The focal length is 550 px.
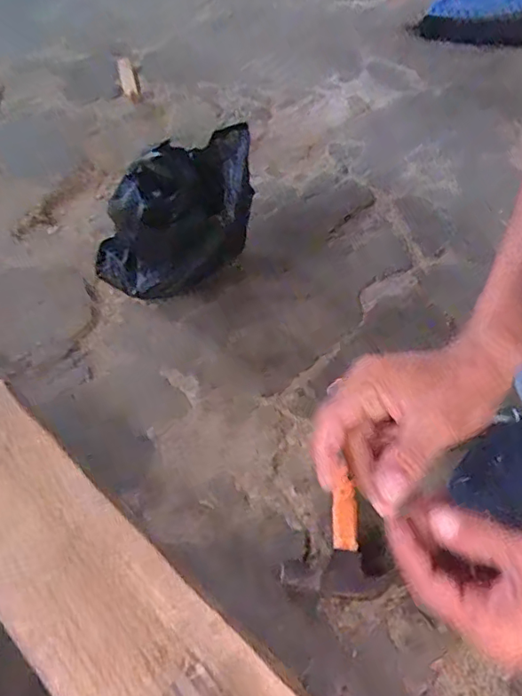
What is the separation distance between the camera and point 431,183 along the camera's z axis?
0.823 metres

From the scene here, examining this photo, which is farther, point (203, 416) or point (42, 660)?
point (203, 416)

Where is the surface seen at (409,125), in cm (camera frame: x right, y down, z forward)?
(25.6, -38.3, 94.0)

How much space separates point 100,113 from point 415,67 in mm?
593

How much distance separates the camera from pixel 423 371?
326mm

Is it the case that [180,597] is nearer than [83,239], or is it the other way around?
[180,597]

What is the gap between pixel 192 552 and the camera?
48.8cm

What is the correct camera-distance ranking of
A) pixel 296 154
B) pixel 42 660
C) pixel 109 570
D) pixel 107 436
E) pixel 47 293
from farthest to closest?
pixel 296 154 > pixel 47 293 > pixel 107 436 > pixel 109 570 > pixel 42 660

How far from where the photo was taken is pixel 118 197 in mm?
641

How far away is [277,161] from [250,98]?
214mm

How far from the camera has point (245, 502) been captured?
0.514 meters

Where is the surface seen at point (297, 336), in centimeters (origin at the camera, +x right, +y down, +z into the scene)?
(4.3, -1.4, 64.2)

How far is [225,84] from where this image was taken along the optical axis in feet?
3.439

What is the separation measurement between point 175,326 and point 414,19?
35.29 inches

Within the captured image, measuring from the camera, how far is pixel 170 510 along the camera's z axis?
50.7 centimetres

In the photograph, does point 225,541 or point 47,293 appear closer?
point 225,541

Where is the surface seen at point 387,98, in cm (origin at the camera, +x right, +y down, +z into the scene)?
(22.8, -44.9, 98.3)

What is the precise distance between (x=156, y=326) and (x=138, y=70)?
0.766m

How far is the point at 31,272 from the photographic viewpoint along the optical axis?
73.5cm

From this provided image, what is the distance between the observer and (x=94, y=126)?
1.017m

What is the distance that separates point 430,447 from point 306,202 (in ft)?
1.871

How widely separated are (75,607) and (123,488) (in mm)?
124

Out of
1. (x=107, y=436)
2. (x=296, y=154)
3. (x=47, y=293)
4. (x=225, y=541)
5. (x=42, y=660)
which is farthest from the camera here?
(x=296, y=154)
